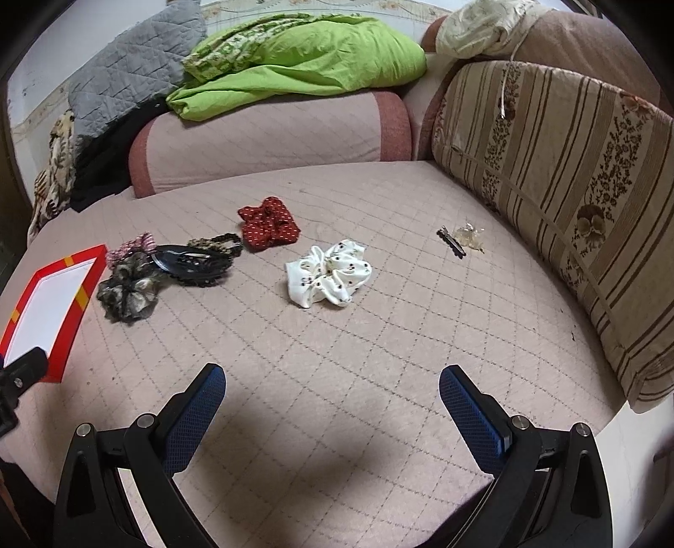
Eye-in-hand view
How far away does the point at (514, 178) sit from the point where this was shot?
34.1 cm.
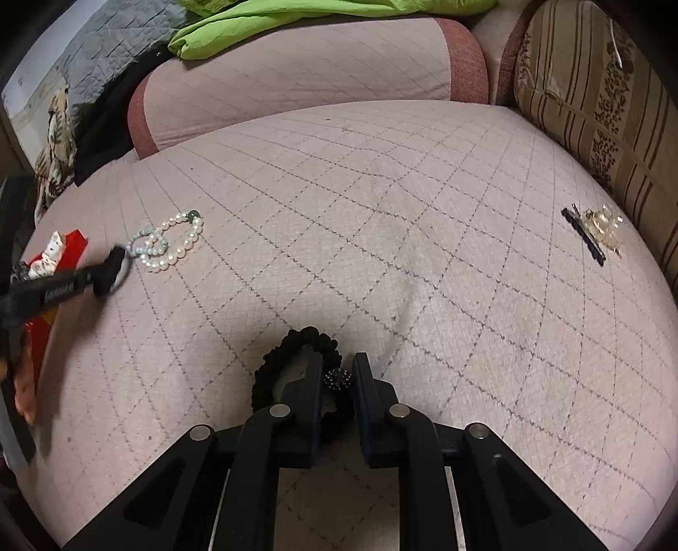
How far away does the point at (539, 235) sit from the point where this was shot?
15.2 cm.
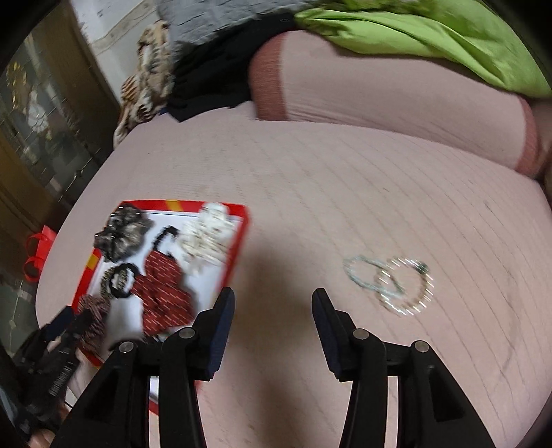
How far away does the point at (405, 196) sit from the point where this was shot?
25.3 cm.
